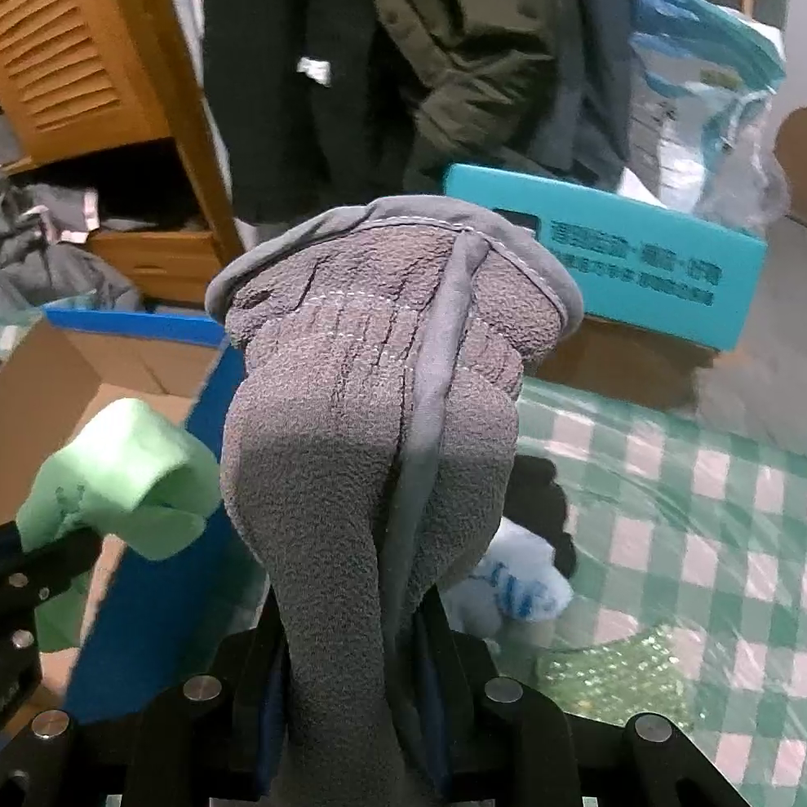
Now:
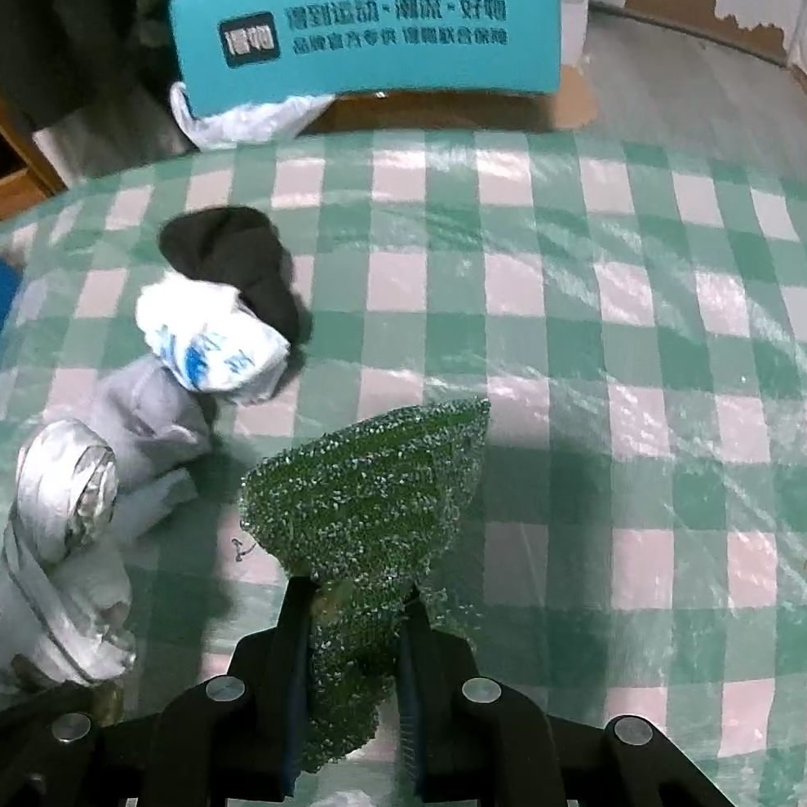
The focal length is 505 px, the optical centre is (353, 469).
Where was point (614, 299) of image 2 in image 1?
[754, 580]
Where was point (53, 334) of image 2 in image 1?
hidden
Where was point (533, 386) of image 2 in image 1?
[697, 637]
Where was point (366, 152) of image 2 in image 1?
[626, 425]
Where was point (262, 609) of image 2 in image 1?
hidden
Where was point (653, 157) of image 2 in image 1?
[802, 468]
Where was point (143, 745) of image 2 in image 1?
on the gripper
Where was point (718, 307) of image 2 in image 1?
out of view
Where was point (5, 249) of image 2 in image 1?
hidden
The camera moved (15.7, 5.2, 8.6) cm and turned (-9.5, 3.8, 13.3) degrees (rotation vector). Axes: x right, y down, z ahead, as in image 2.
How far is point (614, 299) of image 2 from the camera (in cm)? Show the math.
In image 1: (754, 580)
Lens distortion: too large to triangulate
Estimated depth: about 22.3 cm
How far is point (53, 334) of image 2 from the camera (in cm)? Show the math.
In image 1: hidden, so can't triangulate
Estimated depth: about 26.4 cm
